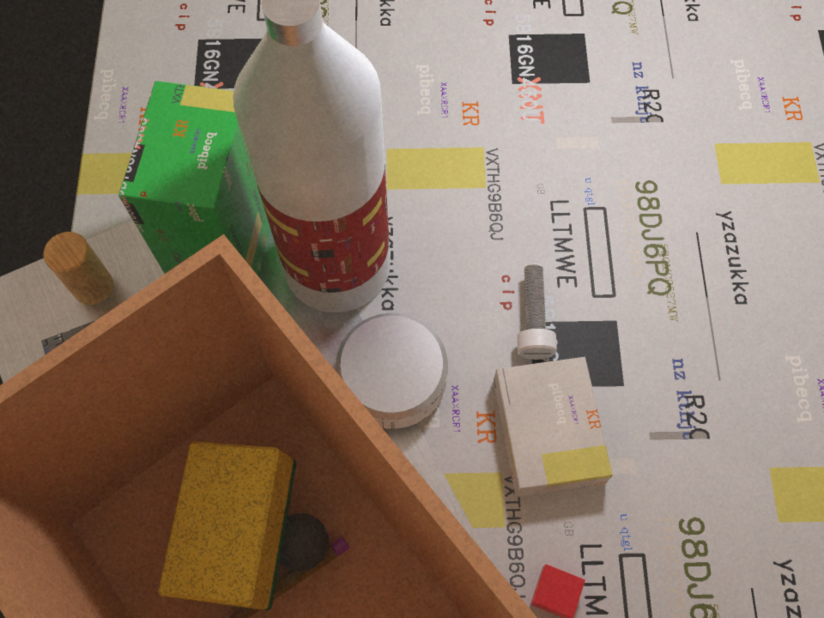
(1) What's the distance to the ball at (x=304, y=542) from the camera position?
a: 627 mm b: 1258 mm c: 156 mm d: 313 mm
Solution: a
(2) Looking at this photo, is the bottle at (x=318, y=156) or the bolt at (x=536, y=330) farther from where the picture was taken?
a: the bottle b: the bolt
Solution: b
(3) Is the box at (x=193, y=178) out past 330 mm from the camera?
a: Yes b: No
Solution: a
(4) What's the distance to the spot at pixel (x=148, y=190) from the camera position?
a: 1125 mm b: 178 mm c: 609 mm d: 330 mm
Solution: c
